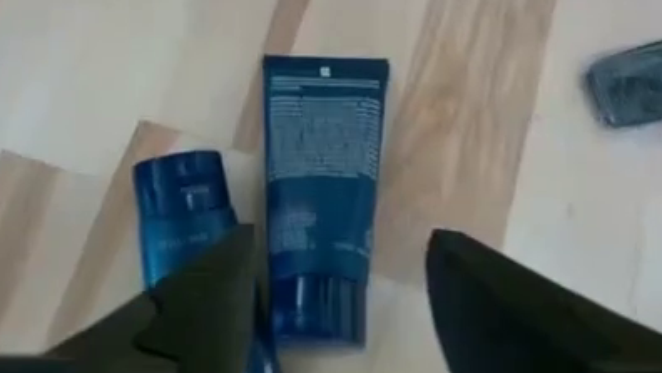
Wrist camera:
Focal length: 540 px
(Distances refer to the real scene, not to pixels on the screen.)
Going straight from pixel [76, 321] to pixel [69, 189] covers 4.5 cm.
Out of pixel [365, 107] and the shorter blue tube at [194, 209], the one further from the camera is pixel [365, 107].
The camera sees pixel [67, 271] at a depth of 17.7 cm.
